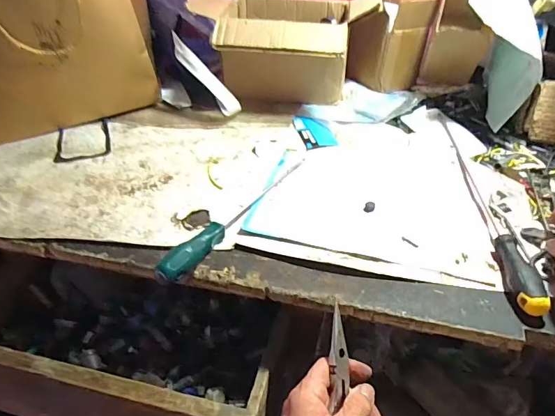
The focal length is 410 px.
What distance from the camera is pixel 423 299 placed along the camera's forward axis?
16.31 inches

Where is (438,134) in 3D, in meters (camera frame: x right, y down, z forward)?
(0.251, -0.115, 0.642)

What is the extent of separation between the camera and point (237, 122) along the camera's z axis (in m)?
0.71

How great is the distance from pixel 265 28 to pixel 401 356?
0.52 meters

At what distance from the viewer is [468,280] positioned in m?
0.43

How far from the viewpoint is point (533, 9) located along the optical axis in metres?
0.61

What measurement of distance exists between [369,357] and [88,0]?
0.61 metres

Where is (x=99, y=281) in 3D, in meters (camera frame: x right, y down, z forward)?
(-0.236, 0.097, 0.550)

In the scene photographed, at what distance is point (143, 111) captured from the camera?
72.3 centimetres

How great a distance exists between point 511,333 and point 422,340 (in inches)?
6.50

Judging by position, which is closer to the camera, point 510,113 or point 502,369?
point 502,369

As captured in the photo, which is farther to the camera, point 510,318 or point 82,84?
point 82,84

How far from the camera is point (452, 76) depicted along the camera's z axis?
0.73 m

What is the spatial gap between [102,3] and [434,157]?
526 millimetres

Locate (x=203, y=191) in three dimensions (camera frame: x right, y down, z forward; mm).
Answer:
(-98, -21, 550)

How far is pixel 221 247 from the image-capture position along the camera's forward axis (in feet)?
1.53

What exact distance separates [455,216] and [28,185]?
0.56 meters

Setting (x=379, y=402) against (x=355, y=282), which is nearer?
(x=355, y=282)

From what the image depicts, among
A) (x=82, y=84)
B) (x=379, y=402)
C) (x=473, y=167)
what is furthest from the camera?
(x=82, y=84)

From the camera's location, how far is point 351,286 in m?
0.42

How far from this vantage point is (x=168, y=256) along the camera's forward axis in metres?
0.42

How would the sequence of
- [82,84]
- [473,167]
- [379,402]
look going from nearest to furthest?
[379,402] < [473,167] < [82,84]

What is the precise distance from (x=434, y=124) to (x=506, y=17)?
0.17 metres
